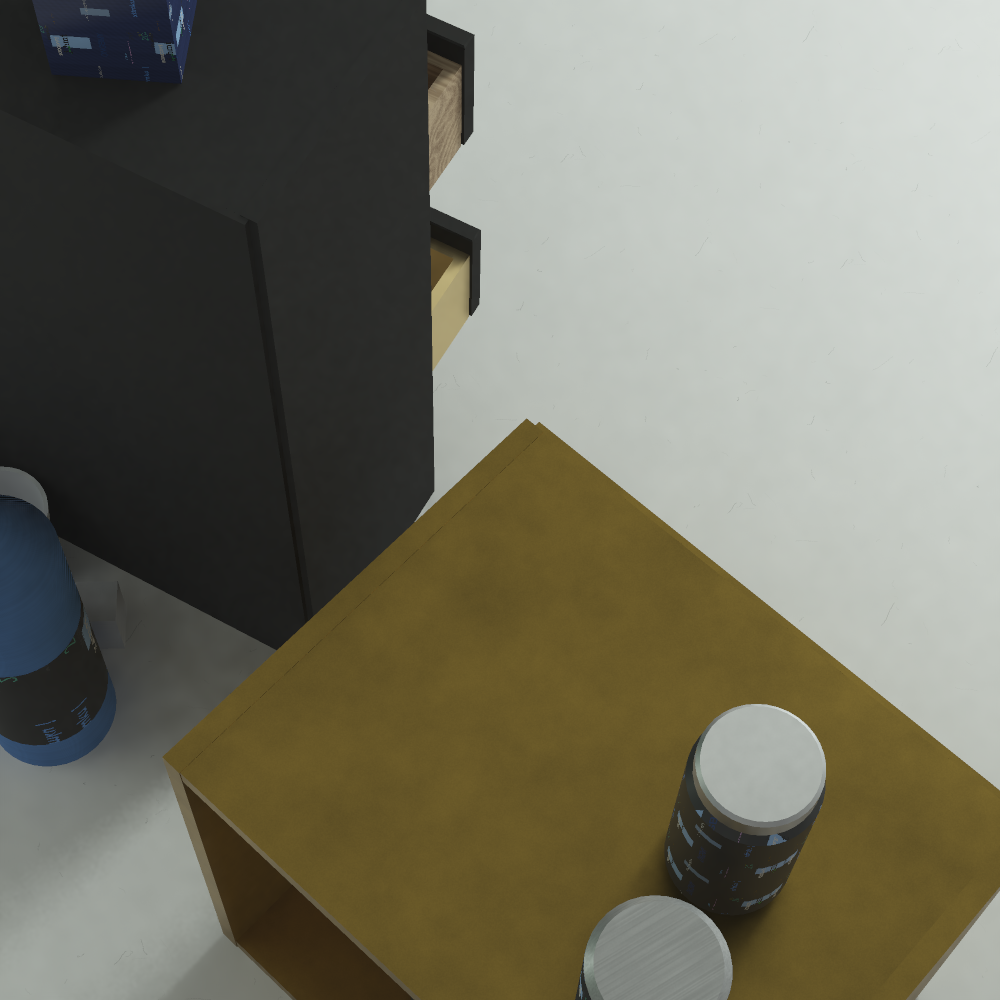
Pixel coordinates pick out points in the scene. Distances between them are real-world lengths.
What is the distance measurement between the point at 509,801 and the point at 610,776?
55mm

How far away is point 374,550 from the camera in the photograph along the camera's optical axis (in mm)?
1435

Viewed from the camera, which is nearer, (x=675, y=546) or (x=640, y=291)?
(x=675, y=546)

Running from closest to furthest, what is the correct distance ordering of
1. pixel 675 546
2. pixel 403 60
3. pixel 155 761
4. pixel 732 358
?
pixel 403 60, pixel 675 546, pixel 155 761, pixel 732 358

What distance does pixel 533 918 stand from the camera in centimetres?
103.0

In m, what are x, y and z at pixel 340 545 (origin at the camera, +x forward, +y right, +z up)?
(1.352, -0.106, -0.030)

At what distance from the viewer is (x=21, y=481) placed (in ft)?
4.636

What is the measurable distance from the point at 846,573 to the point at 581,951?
540 mm

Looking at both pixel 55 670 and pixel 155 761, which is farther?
pixel 155 761

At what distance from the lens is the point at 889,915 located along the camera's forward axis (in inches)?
40.74

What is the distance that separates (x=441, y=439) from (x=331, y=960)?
0.408 meters

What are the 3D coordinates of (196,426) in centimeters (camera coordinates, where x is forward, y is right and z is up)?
(120.0, -17.9, 4.3)

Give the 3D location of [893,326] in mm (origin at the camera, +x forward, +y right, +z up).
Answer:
(1592, 308, 136)

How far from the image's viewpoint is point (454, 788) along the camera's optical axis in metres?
1.062

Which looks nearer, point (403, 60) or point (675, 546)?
point (403, 60)

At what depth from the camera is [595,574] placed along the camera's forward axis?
1.123 m

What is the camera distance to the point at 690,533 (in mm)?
1502

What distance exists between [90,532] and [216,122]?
512mm

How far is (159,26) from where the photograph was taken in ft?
3.210

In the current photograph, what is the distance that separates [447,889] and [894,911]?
228 millimetres

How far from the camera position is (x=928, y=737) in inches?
42.57

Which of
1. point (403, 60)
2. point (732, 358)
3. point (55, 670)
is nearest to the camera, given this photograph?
point (403, 60)

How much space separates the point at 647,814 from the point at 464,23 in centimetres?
88.6
